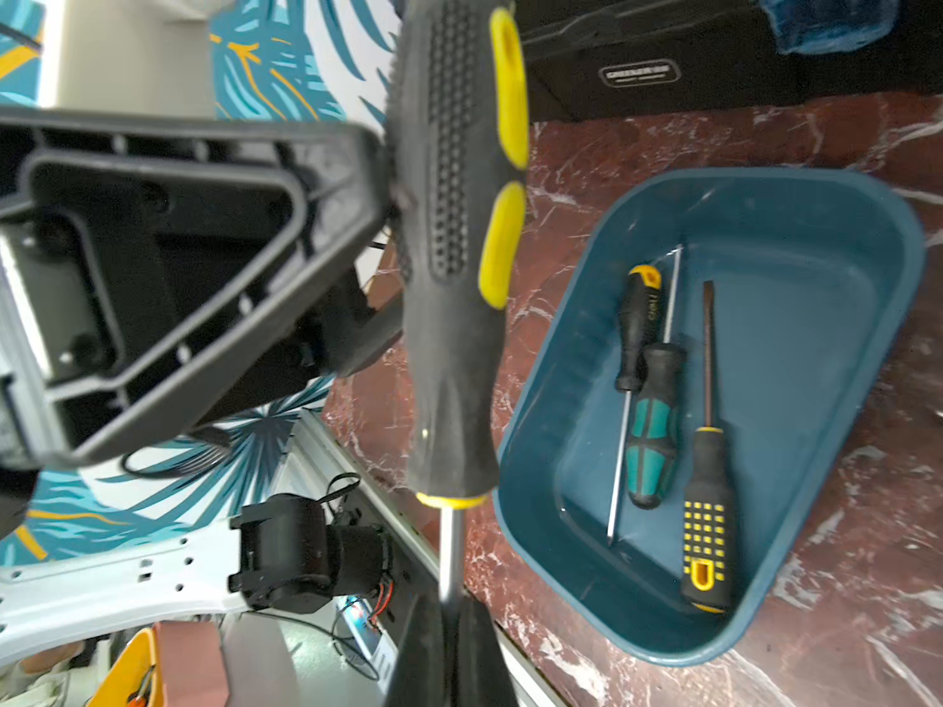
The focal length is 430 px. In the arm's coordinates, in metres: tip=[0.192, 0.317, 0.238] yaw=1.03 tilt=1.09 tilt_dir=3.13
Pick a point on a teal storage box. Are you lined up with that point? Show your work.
Teal storage box: at (807, 243)
Where the gripper would land, going straight down: (722, 598)
Gap right in the image ~ 0.080 m
Gap up in the image ~ 0.175 m
Image right, in the arm's axes = (cos(yaw), sin(yaw)) = (cos(1.03), sin(1.03)) = (0.515, 0.857)
Image up, in the arm's axes = (-sin(yaw), cos(yaw)) = (-0.857, 0.515)
Move = gap right * image right + gap up * image up = 0.080 * (0.515, 0.857) + 0.175 * (-0.857, 0.515) = (-0.109, 0.159) m
Goal = tip + move = (0.192, 0.317) + (-0.109, 0.159) = (0.083, 0.476) m
Length of the move = sqrt((-0.109)**2 + 0.159**2) = 0.193 m
Lined up (within 0.02 m)? 0.193 >= 0.02, so no
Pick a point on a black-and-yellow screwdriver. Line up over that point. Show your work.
Black-and-yellow screwdriver: at (709, 546)
Where the gripper would land, going straight down: (722, 598)
Gap right in the image ~ -0.001 m
Gap up in the image ~ 0.024 m
Image right, in the arm's axes = (cos(yaw), sin(yaw)) = (cos(1.03), sin(1.03)) = (0.515, 0.857)
Image up, in the arm's axes = (-sin(yaw), cos(yaw)) = (-0.857, 0.515)
Move = gap right * image right + gap up * image up = -0.001 * (0.515, 0.857) + 0.024 * (-0.857, 0.515) = (-0.021, 0.012) m
Goal = tip + move = (0.192, 0.317) + (-0.021, 0.012) = (0.171, 0.329) m
Length of the move = sqrt((-0.021)**2 + 0.012**2) = 0.024 m
Lined up to begin with (within 0.02 m)? 0.024 >= 0.02, so no
